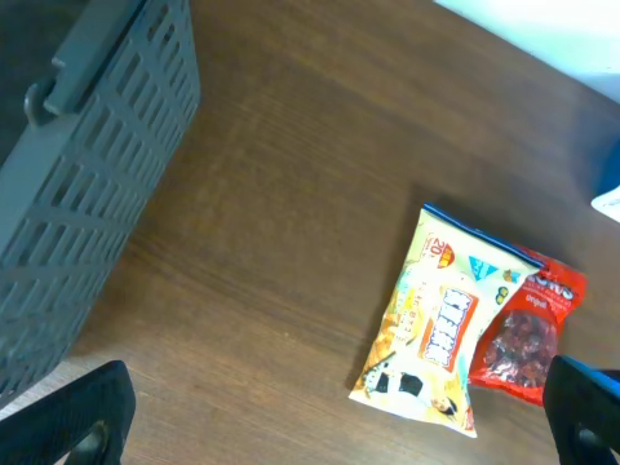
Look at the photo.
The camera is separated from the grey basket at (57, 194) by 23 cm.
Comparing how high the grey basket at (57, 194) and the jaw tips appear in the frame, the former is higher.
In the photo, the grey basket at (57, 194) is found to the left of the gripper.
